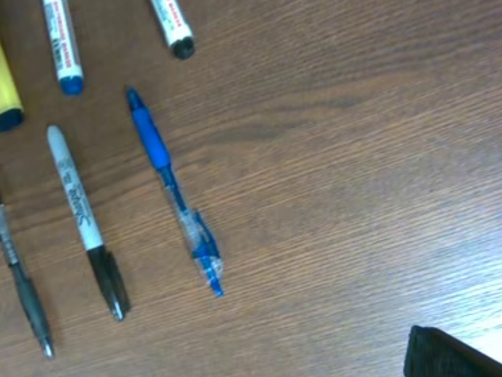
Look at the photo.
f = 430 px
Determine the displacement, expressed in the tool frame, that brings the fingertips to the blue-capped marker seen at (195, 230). 0.7 centimetres to the left, then 6.3 centimetres down, then 16.3 centimetres forward
